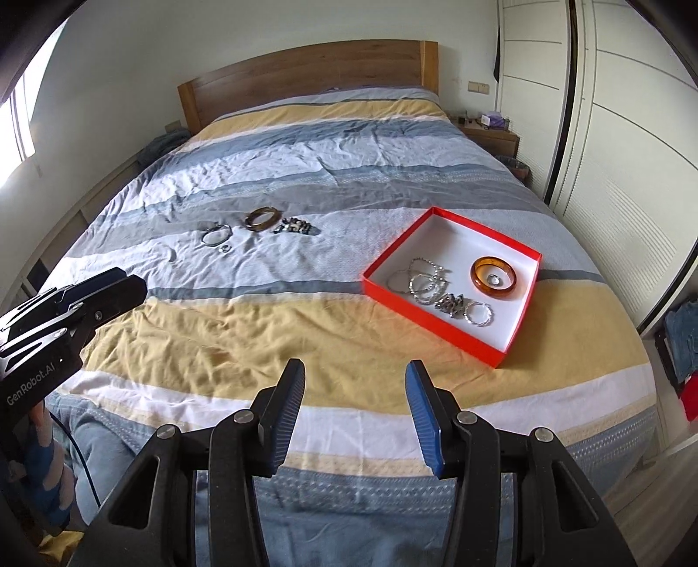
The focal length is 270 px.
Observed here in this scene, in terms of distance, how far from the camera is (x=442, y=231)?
17.24 inches

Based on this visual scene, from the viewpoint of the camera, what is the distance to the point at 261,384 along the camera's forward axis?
0.29 meters

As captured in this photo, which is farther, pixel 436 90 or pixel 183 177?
pixel 436 90

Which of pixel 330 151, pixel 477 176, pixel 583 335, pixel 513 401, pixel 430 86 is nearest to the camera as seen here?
pixel 513 401

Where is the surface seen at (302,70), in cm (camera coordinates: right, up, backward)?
(-34.2, 148.6, -127.1)

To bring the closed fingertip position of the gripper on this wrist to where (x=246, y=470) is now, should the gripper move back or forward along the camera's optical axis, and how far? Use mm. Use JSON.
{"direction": "back", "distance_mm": 75}

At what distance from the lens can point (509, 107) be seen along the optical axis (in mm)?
1281

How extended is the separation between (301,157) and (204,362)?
2.357 ft

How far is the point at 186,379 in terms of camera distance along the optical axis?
0.29 meters

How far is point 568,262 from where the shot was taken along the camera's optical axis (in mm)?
376

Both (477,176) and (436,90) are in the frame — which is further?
(436,90)

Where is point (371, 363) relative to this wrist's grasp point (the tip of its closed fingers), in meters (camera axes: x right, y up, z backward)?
(0.017, -0.038, -0.171)

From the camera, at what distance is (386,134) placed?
0.91 meters

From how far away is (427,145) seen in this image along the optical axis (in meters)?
0.79

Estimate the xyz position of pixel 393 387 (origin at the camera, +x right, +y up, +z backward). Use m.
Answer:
(0.042, -0.098, -0.278)

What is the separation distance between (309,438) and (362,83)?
75.07 inches

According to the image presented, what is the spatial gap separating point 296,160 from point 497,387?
0.81 metres

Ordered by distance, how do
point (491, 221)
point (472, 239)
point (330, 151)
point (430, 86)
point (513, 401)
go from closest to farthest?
point (513, 401)
point (472, 239)
point (491, 221)
point (330, 151)
point (430, 86)

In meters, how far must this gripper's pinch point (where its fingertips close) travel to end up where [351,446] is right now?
0.15

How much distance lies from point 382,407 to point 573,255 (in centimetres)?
45.8

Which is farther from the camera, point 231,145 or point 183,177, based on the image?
point 231,145

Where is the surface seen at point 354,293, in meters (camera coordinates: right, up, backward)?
(0.000, 0.005, -0.371)

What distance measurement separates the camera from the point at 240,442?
0.06 meters

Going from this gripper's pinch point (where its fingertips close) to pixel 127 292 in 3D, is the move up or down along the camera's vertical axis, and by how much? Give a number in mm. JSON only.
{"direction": "up", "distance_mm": 39}

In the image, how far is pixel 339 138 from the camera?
0.88m

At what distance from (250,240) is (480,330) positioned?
16.64 inches

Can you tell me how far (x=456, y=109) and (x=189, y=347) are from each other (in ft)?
6.91
